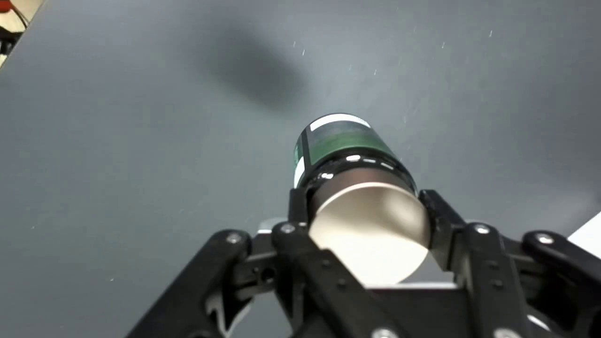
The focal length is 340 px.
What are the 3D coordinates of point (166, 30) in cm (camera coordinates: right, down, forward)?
(-14.0, -14.5, 35.4)

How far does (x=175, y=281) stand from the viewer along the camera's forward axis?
0.09m

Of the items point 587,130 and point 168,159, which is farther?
point 587,130

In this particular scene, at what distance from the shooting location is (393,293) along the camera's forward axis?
0.307ft

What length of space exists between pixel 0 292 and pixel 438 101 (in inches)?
24.13

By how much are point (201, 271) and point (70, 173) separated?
38.6 cm

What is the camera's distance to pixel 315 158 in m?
0.18

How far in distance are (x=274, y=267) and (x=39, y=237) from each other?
444 mm

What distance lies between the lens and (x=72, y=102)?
0.37m

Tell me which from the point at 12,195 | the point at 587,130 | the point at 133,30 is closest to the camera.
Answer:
the point at 133,30

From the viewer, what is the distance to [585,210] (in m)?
0.53

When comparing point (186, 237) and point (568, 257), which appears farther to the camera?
point (186, 237)

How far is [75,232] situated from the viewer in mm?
430

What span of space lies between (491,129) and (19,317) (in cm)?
68.2

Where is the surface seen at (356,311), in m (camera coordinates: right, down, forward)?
(0.012, 0.031, 0.076)

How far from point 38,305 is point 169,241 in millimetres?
201

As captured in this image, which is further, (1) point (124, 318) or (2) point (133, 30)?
(1) point (124, 318)

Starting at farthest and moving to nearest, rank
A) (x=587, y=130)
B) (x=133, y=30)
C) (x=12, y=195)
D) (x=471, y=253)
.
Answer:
1. (x=587, y=130)
2. (x=12, y=195)
3. (x=133, y=30)
4. (x=471, y=253)

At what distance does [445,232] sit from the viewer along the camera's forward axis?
0.443ft

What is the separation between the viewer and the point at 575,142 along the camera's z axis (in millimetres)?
480

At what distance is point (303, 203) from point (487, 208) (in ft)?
1.48

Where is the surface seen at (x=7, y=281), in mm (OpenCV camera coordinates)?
(-380, 142, 443)

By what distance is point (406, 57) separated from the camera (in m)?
0.40
